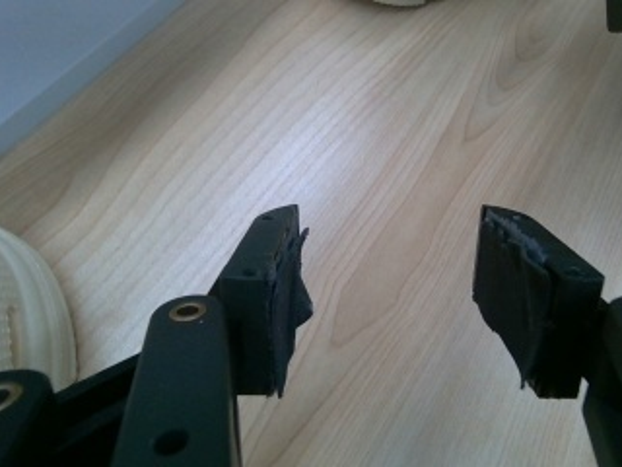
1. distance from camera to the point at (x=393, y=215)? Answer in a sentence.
The point at (x=393, y=215) lies at roughly 19.5 centimeters from the camera.
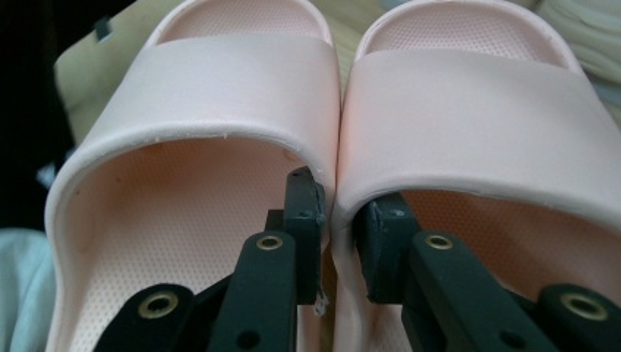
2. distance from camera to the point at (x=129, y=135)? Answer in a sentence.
The point at (x=129, y=135) lies at roughly 8.9 centimeters from the camera.
